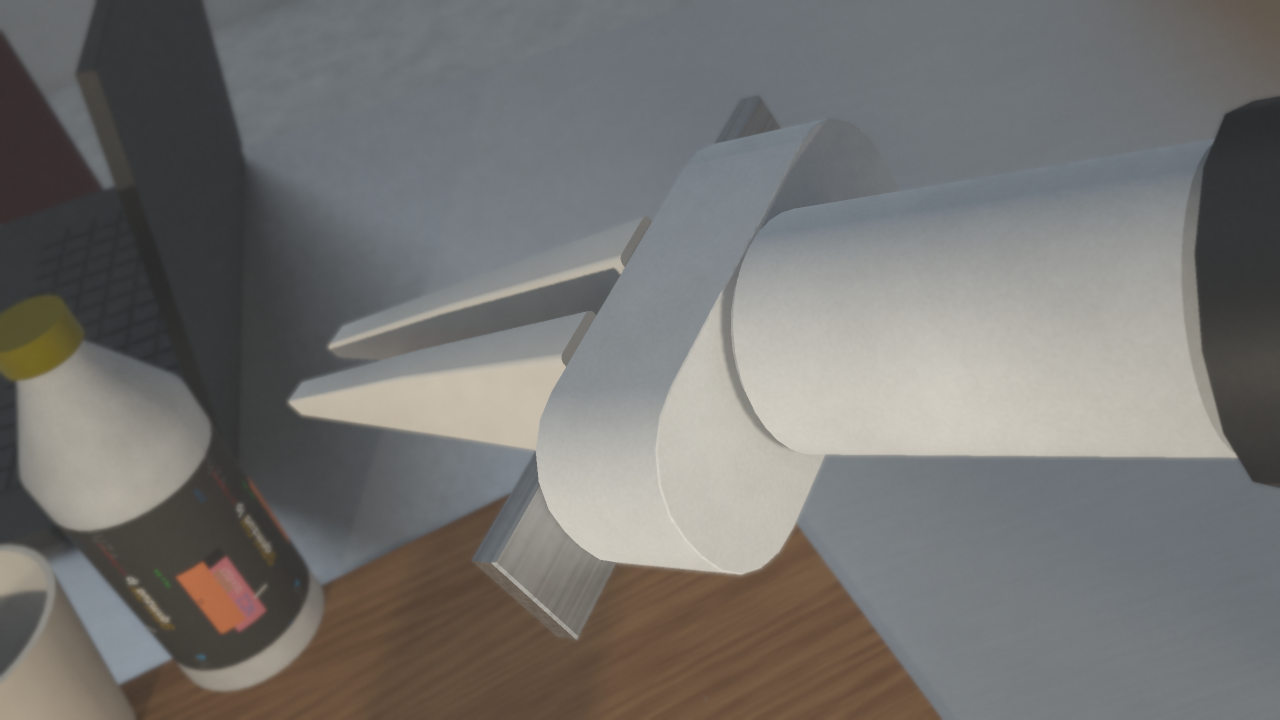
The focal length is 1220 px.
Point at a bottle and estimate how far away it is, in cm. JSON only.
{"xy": [156, 501], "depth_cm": 44.4}
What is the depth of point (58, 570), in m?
0.60
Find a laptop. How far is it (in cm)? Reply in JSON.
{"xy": [170, 216], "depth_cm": 56.8}
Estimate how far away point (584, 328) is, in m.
0.22
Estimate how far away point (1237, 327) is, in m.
0.14
